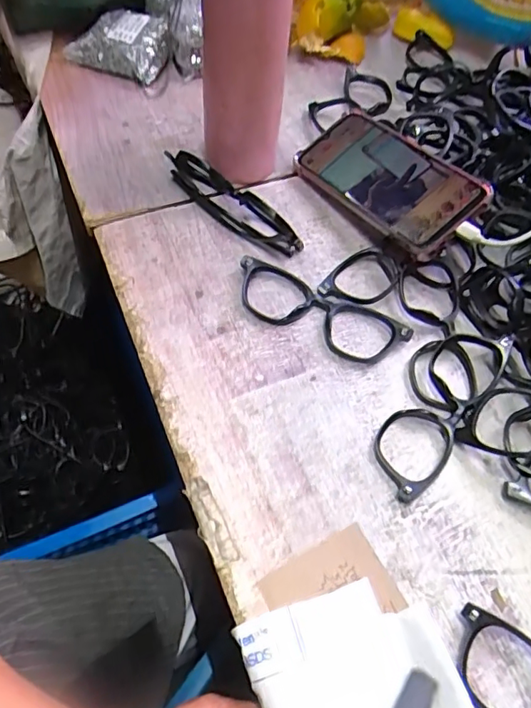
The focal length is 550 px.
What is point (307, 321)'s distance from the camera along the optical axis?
41.9 centimetres

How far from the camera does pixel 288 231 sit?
1.480ft

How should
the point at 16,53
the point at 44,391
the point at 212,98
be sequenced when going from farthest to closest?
the point at 44,391 > the point at 16,53 > the point at 212,98

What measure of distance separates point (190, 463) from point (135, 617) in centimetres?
25.7

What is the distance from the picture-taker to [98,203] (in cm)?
47.1

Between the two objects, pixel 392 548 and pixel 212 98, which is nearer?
pixel 392 548

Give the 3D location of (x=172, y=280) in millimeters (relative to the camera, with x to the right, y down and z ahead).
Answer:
(-74, -58, 432)

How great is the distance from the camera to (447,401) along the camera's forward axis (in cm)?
38.6

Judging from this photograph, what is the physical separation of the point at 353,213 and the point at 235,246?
109mm

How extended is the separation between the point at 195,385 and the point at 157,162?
0.767 ft

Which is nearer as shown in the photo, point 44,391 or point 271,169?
point 271,169

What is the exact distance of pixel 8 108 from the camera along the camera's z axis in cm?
78.2

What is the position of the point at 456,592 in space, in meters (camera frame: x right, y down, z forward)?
(0.115, 0.143, 0.328)

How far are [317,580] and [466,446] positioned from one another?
0.138m

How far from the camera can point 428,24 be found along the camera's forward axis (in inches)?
24.07

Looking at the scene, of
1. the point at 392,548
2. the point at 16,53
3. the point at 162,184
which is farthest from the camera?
the point at 16,53

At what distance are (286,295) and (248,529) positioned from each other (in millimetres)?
183

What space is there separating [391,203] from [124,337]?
1.678 feet

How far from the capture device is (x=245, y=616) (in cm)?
31.4

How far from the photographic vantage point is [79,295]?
754 mm

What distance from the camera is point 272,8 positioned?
37.3 cm

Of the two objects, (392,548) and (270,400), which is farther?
(270,400)

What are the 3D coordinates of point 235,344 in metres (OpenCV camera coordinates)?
(-0.022, -0.007, 0.404)
